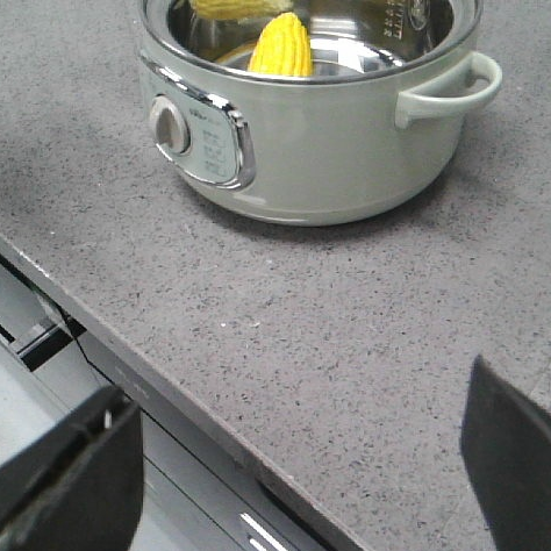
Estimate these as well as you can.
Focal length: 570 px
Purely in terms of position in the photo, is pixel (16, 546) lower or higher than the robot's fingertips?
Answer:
lower
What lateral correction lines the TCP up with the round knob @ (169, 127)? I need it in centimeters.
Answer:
8.4 centimeters left
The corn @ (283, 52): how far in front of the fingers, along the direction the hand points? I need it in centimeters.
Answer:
approximately 35.9 centimeters
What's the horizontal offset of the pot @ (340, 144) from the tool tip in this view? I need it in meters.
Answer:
0.027 meters right
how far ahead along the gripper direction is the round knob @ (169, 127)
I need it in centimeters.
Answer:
approximately 28.9 centimeters
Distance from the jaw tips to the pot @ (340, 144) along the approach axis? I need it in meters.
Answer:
approximately 0.263 meters
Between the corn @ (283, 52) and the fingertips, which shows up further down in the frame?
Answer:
the fingertips
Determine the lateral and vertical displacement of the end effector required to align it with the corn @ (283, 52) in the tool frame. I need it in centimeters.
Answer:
1.0 centimeters left / 6.9 centimeters up
